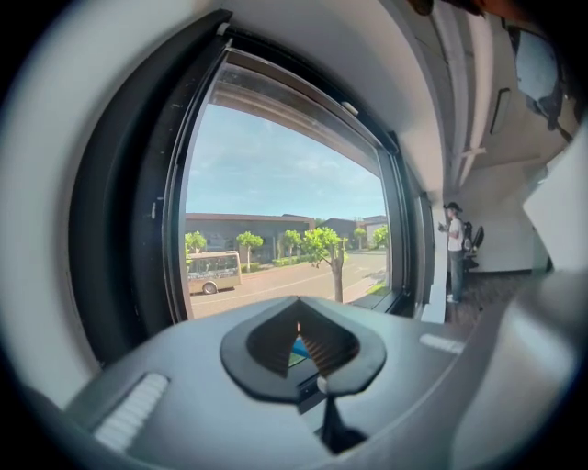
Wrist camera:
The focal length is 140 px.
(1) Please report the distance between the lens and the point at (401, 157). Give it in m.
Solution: 0.541 m
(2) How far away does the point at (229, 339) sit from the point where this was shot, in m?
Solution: 0.052 m
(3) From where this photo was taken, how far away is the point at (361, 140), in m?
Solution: 0.536 m
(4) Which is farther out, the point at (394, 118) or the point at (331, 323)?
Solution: The point at (394, 118)
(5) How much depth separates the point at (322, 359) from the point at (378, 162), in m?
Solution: 0.531 m
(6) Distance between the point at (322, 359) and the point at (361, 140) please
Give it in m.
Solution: 0.746 m
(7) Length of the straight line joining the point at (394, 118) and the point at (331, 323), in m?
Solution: 0.843 m
